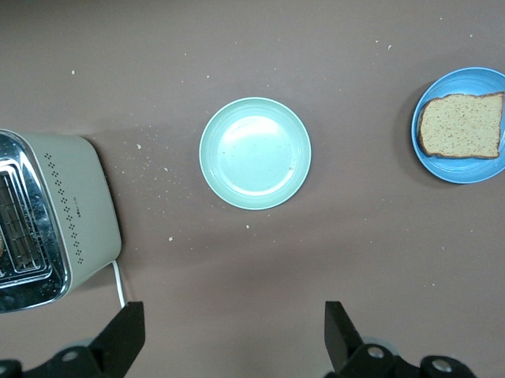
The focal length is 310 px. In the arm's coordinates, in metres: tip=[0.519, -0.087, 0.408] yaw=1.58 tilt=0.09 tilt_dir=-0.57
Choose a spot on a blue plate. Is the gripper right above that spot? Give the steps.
Blue plate: at (255, 143)
Where the gripper would land: (259, 190)
Offset right in the image: about -0.007 m
Offset up in the image: about 0.086 m
Image right, in the arm's axes = (cos(yaw), sin(yaw)) = (cos(1.58), sin(1.58)) = (-0.009, 1.000)
Image up, in the arm's axes = (-sin(yaw), cos(yaw)) = (-1.000, -0.009)
Move = offset right * image right + offset up * image up = -0.007 * (-0.009, 1.000) + 0.086 * (-1.000, -0.009) = (-0.086, -0.008) m
Goal = tip + move = (0.519, -0.087) + (-0.086, -0.008) = (0.433, -0.095) m
Length of the move = sqrt((-0.086)^2 + (-0.008)^2) = 0.086 m
Lined up (within 0.02 m)? 0.086 >= 0.02, so no
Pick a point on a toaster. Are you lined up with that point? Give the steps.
Toaster: at (60, 235)
Where the gripper would land: (259, 190)
Offset right in the image: about -0.270 m
Offset up in the image: about -0.032 m
Image right, in the arm's axes = (cos(yaw), sin(yaw)) = (cos(1.58), sin(1.58)) = (-0.009, 1.000)
Image up, in the arm's axes = (-sin(yaw), cos(yaw)) = (-1.000, -0.009)
Move = offset right * image right + offset up * image up = -0.270 * (-0.009, 1.000) + (-0.032) * (-1.000, -0.009) = (0.034, -0.270) m
Goal = tip + move = (0.519, -0.087) + (0.034, -0.270) = (0.553, -0.357) m
Length of the move = sqrt(0.034^2 + (-0.270)^2) = 0.272 m
Lined up (within 0.02 m)? 0.272 >= 0.02, so no
